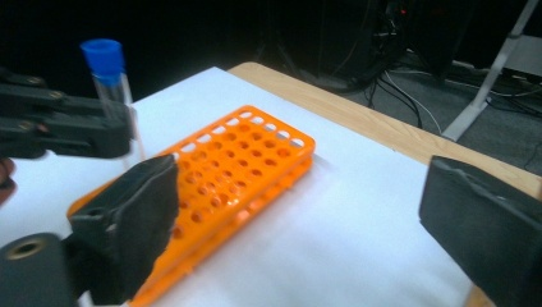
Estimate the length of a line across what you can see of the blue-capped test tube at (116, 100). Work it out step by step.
True size ≈ 1.5 cm
Edges: (103, 105), (130, 95)
Apparent size = √((130 − 103)² + (105 − 95)²) = 29 px
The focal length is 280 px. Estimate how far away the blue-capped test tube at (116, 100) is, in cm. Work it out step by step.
Depth = focal length × true size / apparent size = 280 × 1.5 / 29 = 14.5 cm
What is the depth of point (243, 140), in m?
0.332
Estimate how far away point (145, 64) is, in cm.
109.3
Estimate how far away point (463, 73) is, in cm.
177.5
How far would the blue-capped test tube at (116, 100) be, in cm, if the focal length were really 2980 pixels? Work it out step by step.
Depth = focal length × true size / apparent size = 2980 × 1.5 / 29 = 154.1 cm
